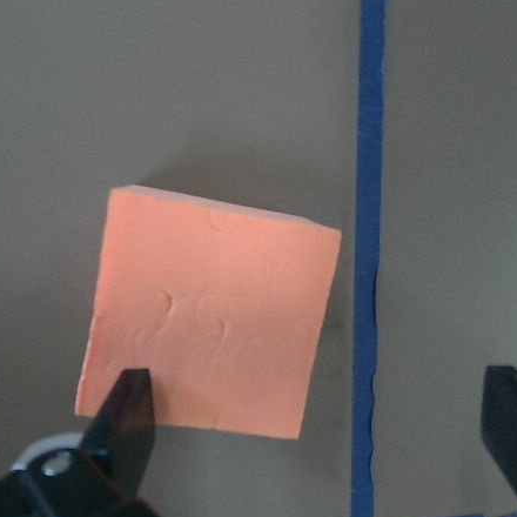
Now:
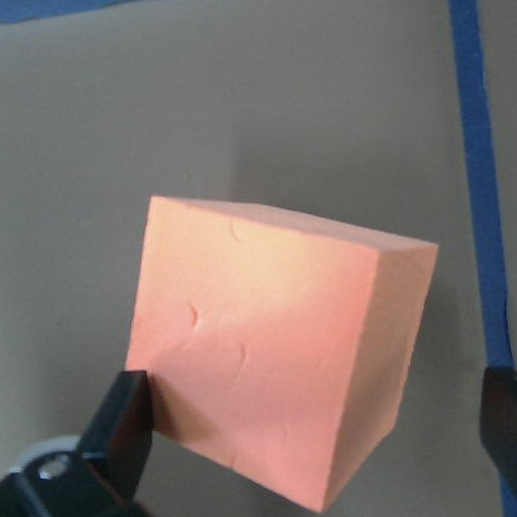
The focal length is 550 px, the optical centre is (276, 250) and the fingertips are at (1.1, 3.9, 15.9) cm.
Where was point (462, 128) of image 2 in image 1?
[357, 108]
